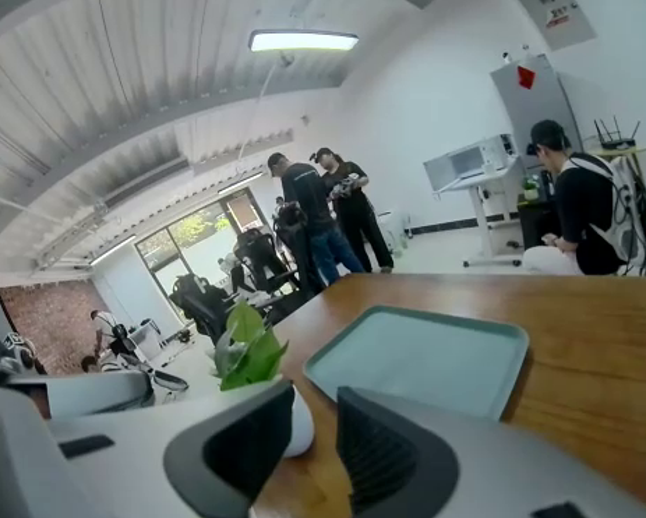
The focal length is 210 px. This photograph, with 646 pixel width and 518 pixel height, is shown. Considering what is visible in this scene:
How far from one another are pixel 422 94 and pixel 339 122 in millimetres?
1581

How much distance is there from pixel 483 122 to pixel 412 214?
1.68 metres

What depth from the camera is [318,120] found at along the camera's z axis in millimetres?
3774

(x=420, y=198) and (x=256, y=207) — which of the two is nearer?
(x=420, y=198)

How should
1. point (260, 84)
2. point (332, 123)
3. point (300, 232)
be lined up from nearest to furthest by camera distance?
point (300, 232) → point (260, 84) → point (332, 123)

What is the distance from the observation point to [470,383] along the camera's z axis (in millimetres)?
227

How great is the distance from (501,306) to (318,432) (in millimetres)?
386

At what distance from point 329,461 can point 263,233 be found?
100.59 inches

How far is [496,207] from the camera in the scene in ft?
7.12

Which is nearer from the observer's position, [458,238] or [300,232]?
[300,232]

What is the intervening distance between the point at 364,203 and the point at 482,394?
7.478ft

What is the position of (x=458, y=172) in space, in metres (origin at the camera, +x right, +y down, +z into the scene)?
(1.205, -0.789, 1.655)

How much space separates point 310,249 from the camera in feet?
5.53

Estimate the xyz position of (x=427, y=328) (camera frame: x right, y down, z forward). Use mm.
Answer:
(203, 132, 369)

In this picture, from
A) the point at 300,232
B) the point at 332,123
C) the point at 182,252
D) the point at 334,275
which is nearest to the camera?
the point at 300,232

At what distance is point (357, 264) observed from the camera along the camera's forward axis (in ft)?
6.89

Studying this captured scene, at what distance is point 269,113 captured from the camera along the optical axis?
3331mm

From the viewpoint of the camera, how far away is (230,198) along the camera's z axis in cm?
500.0

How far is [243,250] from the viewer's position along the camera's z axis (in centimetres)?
251.5

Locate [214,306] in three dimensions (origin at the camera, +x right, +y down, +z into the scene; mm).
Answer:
(-1143, 486, 2017)

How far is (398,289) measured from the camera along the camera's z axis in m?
0.56

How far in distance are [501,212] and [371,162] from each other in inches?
82.91
